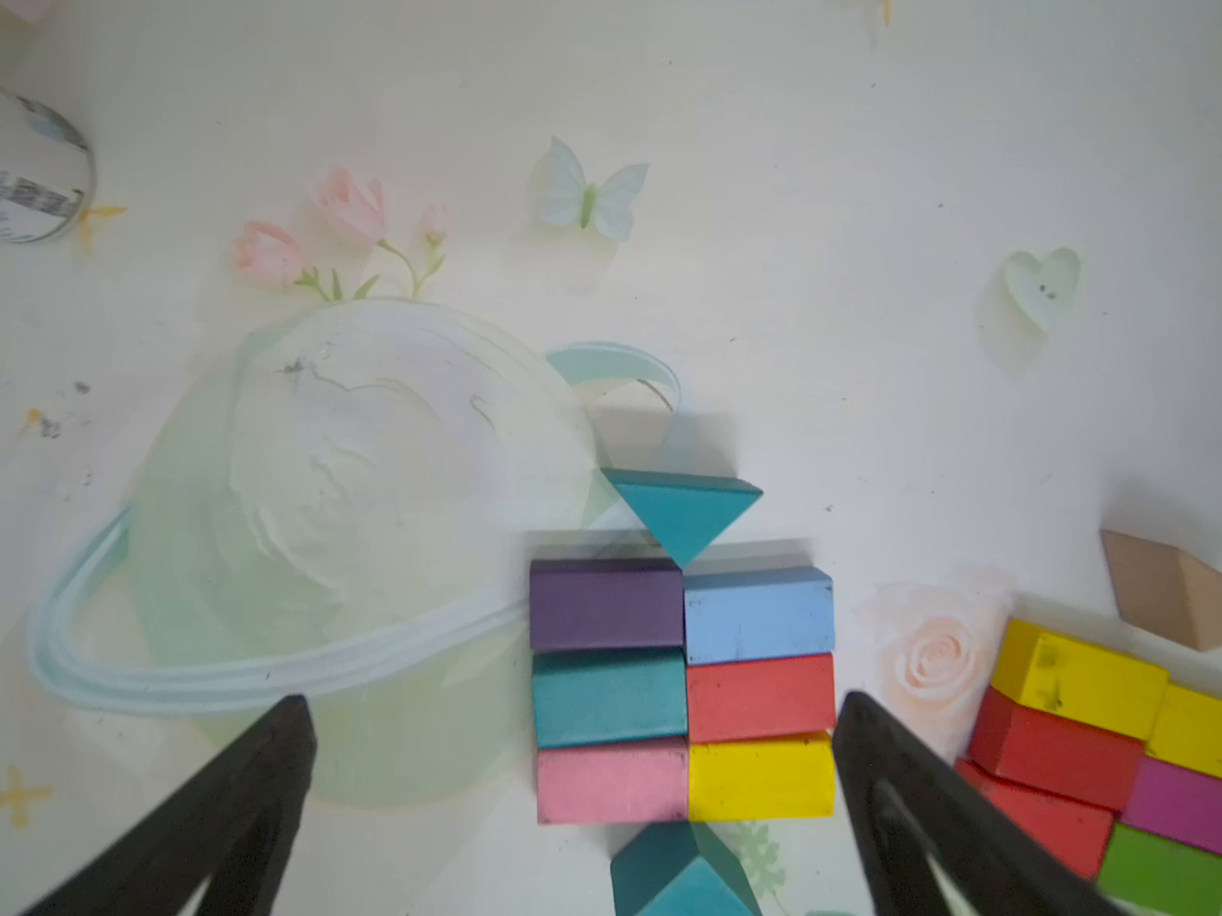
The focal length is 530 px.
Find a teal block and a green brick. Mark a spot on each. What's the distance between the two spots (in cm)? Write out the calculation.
Teal block: pixel (605, 696), depth ≈ 20.6 cm
Green brick: pixel (1163, 874), depth ≈ 22.7 cm
Gap in the image plane ≈ 25.2 cm
Depth gap = 22.7 − 20.6 = 2.1 cm
Total distance = √(gap in the image plane² + depth gap²) = √(25.2² + 2.1²) = 25.3 cm
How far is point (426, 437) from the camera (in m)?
0.213
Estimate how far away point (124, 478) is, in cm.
20.6
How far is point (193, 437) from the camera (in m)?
0.207
